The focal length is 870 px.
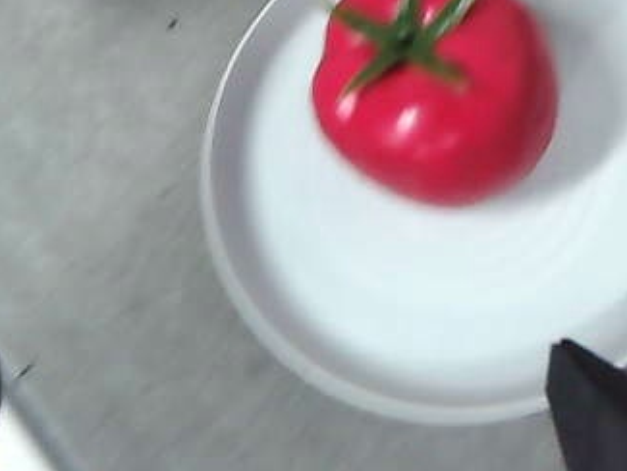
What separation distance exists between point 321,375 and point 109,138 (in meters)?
0.144

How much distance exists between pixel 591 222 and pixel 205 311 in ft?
0.479

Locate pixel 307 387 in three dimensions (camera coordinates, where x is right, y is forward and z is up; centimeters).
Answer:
(-0.2, 32.3, -5.5)

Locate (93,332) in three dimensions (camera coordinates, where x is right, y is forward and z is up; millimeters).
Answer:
(-89, 354, -39)

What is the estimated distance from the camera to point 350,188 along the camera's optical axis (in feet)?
1.078

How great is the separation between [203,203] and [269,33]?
0.073 m

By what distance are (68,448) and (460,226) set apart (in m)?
0.175

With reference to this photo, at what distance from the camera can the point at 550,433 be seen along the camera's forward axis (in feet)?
0.965

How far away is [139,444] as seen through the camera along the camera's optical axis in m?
0.337

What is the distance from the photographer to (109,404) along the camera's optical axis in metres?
0.345

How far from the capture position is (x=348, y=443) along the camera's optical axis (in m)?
0.314

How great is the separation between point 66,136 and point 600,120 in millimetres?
222

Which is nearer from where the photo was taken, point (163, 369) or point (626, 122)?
point (626, 122)

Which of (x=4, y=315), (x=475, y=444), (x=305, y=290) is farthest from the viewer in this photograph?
(x=4, y=315)

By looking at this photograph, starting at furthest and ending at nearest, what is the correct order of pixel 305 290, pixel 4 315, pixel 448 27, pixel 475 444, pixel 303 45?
1. pixel 4 315
2. pixel 303 45
3. pixel 305 290
4. pixel 475 444
5. pixel 448 27

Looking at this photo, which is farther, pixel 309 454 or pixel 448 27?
pixel 309 454

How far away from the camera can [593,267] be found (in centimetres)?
29.6

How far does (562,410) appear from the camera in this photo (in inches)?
4.77

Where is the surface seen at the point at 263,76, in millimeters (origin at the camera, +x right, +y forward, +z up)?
(-20, 343, 64)

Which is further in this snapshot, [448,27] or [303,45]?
[303,45]

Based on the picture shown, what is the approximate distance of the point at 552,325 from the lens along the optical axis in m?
0.296

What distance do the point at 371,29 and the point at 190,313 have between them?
138mm

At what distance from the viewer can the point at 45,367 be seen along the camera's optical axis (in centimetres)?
35.7
